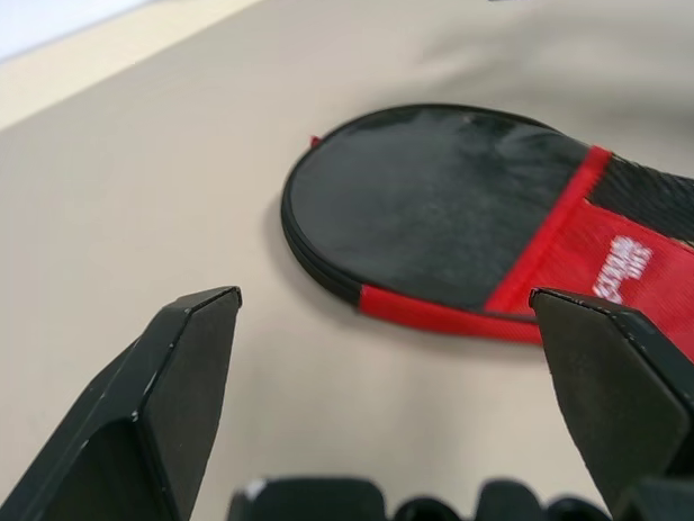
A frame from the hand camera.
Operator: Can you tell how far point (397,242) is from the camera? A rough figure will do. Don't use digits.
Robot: Twenty-four centimetres
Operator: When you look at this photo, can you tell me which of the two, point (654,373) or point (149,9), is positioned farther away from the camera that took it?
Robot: Point (149,9)
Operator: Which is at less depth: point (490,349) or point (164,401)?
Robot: Point (164,401)
